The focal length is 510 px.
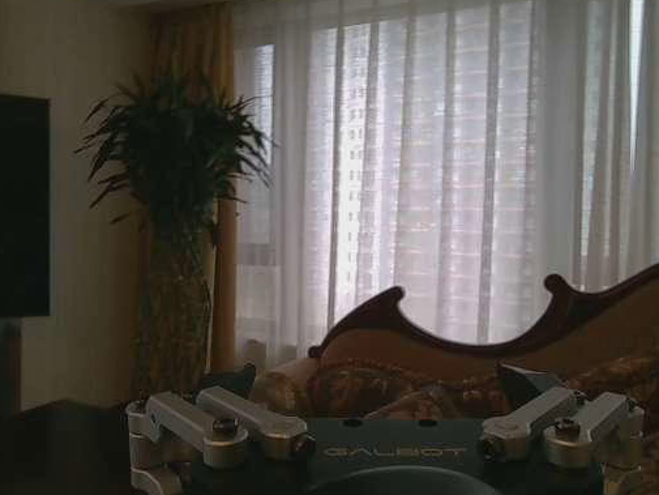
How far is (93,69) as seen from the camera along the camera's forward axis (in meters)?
2.634

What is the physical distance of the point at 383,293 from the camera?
1.876 meters

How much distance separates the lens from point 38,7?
237.8 cm

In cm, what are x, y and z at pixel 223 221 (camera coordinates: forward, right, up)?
(276.9, -56.4, 13.9)

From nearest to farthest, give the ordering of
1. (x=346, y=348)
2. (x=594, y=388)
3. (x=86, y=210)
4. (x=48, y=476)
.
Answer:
(x=48, y=476) → (x=594, y=388) → (x=346, y=348) → (x=86, y=210)

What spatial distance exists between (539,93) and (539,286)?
33.06 inches

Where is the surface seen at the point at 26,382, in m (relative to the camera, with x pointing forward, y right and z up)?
(2.406, -1.405, -0.626)

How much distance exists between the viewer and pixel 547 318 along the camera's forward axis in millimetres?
1625

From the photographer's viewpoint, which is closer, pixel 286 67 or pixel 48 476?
pixel 48 476

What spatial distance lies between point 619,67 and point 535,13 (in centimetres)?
42.7

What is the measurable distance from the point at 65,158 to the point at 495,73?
2.068 metres

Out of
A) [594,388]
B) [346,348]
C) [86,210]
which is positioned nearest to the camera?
[594,388]

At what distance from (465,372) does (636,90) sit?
1388 mm

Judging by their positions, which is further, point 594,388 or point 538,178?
point 538,178

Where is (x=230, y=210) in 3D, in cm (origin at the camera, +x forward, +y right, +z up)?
(276.7, -52.9, 19.5)

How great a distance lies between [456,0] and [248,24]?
113.2 centimetres

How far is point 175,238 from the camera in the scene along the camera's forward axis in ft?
7.038

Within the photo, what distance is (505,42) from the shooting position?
2240 mm

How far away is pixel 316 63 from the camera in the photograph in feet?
8.677

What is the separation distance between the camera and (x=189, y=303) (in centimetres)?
228.0

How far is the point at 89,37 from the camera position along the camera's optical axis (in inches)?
102.73

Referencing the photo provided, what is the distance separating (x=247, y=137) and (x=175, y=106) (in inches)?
14.49
